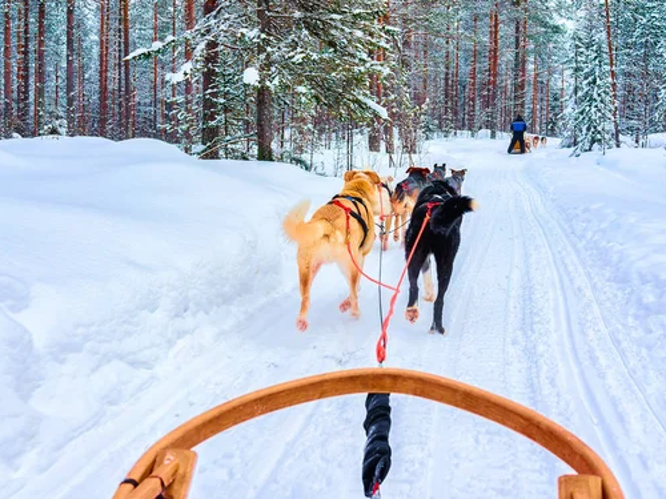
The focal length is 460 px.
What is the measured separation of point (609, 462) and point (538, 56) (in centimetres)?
4488

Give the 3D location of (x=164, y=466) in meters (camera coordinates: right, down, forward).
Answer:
(-0.43, 0.56, 1.20)

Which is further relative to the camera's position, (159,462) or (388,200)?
(388,200)

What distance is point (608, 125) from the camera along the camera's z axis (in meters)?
22.3

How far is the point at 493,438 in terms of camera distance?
8.11ft

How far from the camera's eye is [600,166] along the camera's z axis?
14.7 meters

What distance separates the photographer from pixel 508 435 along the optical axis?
97.8 inches

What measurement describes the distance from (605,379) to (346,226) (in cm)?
229

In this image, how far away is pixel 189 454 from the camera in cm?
126

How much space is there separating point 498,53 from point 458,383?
3480 cm

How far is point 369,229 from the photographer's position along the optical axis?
4.82 meters

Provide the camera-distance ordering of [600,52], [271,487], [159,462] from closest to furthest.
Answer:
[159,462] → [271,487] → [600,52]

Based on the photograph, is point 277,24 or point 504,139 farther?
point 504,139

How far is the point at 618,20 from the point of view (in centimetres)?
3184

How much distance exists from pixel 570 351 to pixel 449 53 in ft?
129

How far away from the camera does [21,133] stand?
19688mm

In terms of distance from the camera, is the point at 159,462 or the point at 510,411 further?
the point at 510,411

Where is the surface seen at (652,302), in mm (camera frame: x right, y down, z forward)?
(2964, 494, 4175)

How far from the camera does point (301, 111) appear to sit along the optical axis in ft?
34.4

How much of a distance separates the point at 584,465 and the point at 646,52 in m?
43.2

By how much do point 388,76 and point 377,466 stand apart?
9.28 metres

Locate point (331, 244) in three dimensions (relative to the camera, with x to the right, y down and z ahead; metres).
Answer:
(-0.01, -0.05, 4.01)

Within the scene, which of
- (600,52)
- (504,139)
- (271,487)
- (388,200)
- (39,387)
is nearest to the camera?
(271,487)
